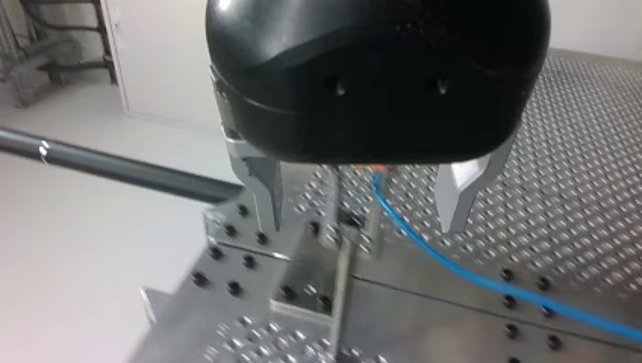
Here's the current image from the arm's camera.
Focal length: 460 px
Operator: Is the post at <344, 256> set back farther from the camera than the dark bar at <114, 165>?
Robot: no
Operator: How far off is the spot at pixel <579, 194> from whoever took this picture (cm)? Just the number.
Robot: 50.7
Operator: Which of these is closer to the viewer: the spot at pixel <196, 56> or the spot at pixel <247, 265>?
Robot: spot at pixel <247, 265>
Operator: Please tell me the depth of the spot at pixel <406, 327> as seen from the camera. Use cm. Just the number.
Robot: 34.8
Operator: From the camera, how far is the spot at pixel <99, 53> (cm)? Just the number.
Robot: 206.3
